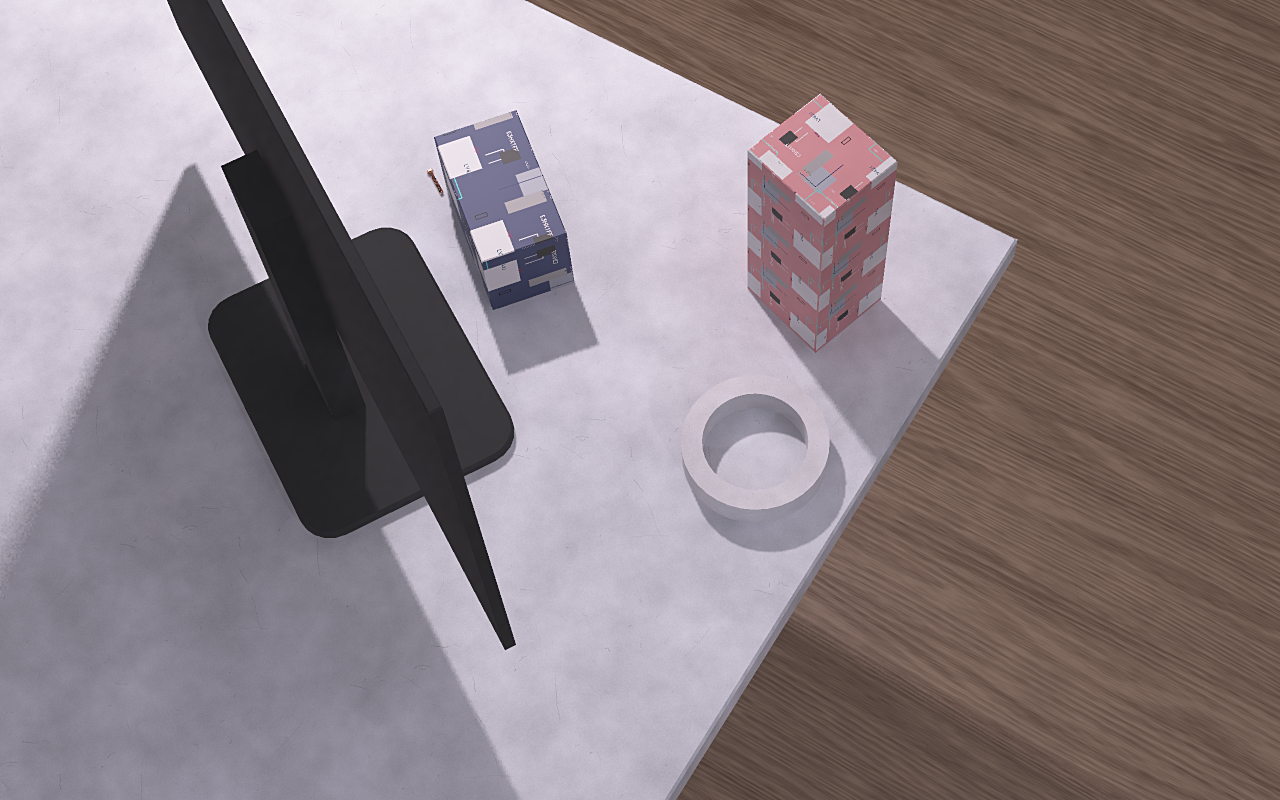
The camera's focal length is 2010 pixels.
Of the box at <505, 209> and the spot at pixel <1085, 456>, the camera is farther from the spot at pixel <1085, 456>.
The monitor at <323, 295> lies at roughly 1.4 meters from the camera.
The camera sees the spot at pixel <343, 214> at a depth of 1.6 meters.
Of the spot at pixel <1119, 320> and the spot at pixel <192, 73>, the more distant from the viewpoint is the spot at pixel <1119, 320>.
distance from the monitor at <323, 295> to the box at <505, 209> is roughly 0.2 meters
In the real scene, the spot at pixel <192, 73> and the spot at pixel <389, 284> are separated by 0.3 meters, point to point.
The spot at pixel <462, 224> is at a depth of 1.5 meters.
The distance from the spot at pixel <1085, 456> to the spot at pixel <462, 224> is 1.0 meters.
